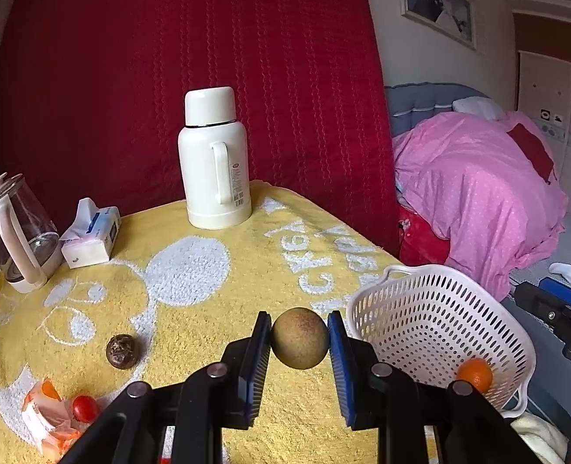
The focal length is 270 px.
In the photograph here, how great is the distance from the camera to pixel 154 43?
2.370ft

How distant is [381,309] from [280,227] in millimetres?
265

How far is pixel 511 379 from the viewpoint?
5.91 inches

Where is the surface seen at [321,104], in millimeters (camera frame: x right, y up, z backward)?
(145, 532, -1022)

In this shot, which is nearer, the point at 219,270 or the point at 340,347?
the point at 340,347

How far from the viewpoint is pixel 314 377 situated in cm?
23.1

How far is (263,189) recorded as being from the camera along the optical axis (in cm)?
59.9

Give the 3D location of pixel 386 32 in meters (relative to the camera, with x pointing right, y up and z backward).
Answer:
(0.621, 1.306, -1.285)

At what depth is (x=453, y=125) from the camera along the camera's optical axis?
1.215 meters

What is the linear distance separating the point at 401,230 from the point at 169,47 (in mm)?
1352

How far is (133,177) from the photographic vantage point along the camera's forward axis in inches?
32.71

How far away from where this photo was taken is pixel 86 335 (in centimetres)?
26.0

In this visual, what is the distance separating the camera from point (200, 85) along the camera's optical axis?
840mm

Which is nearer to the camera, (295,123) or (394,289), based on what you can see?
(394,289)

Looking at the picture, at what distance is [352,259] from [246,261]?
0.156 metres

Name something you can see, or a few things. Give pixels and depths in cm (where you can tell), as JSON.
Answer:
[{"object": "crumpled wrapper", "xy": [46, 417]}, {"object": "cherry tomato", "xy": [85, 407]}, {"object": "flask", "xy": [214, 159], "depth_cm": 41.0}, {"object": "dark wrinkled fruit", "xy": [123, 350], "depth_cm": 22.7}, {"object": "round brown fruit", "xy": [300, 337], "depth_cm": 10.7}]

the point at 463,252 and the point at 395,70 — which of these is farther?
the point at 395,70

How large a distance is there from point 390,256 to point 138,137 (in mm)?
876
